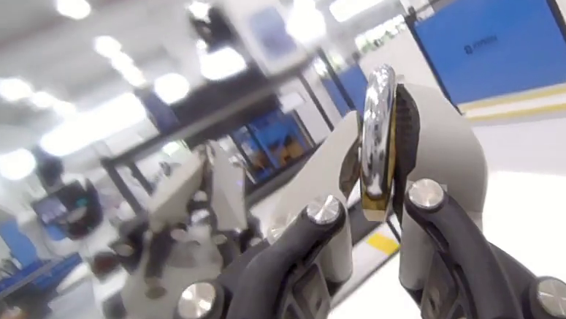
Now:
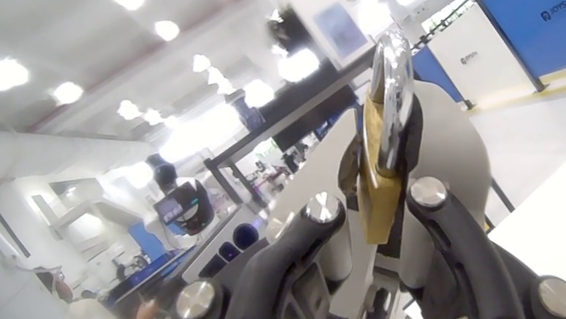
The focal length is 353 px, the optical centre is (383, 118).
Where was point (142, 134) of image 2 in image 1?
[25, 120]
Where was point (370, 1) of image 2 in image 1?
[304, 9]
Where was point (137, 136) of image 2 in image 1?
[19, 121]
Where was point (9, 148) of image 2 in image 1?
out of view
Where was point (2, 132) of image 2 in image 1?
out of view
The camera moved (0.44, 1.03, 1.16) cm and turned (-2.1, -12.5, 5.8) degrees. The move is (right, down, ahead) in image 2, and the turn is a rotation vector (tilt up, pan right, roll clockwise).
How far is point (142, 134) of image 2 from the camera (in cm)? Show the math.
Match in image 1: (25, 120)
Lens distortion: too large to triangulate
Depth ≈ 508.8 cm
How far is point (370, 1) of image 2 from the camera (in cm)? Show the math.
Match in image 1: (304, 9)
Lens distortion: small
Without the rotation = (304, 9) rotated by (2.1, 12.5, -5.8) degrees = (371, 2)
Disparity in x = 371 - 370 = 1 px, too small to triangulate
Depth ≈ 528.8 cm
